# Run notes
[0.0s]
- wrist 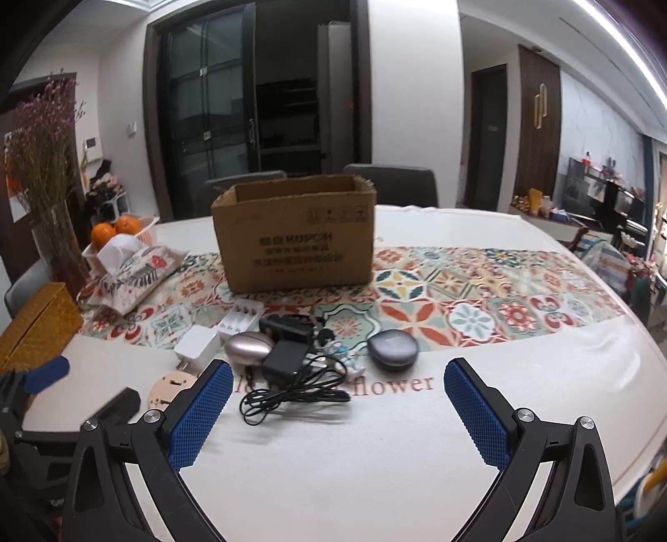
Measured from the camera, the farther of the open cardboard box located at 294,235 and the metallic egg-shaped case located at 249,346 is the open cardboard box.
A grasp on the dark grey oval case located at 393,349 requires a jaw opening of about 55 mm.
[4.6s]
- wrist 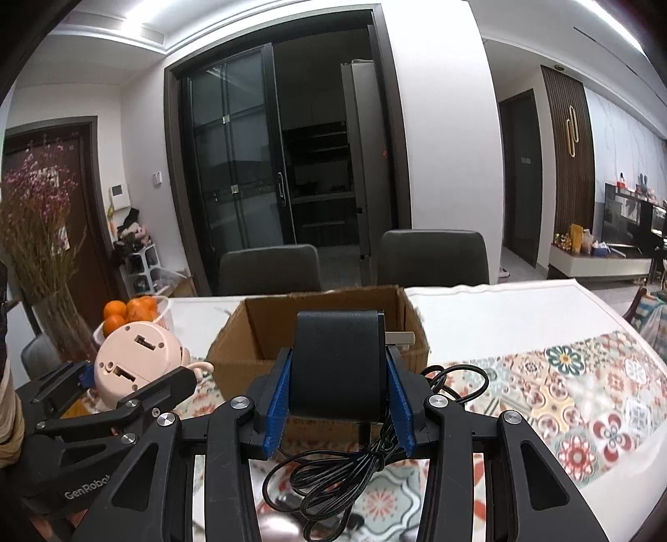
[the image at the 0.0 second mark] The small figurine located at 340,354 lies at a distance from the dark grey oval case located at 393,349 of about 57 mm.
